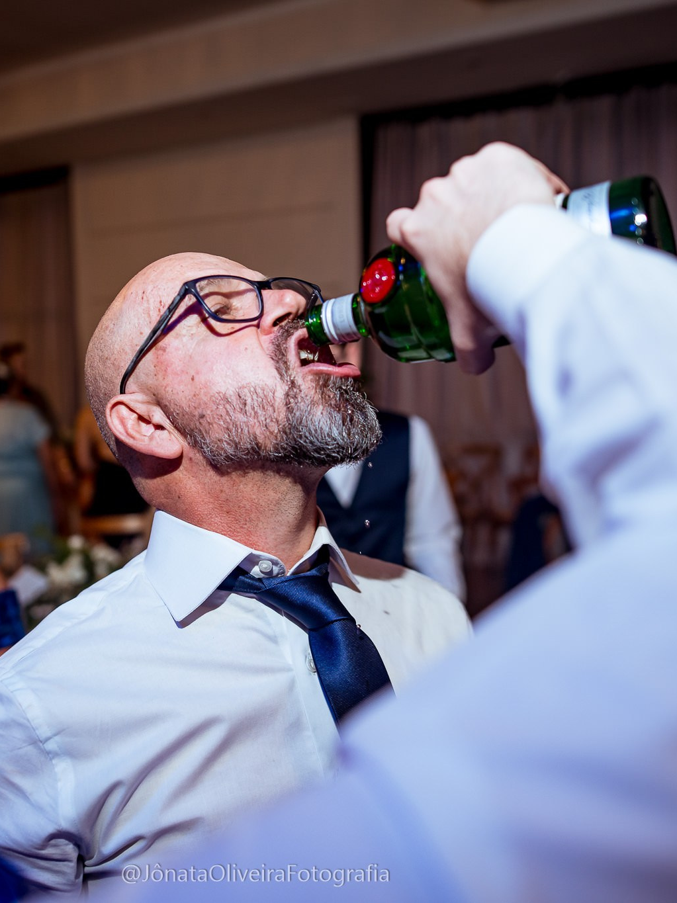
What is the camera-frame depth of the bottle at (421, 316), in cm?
59.6
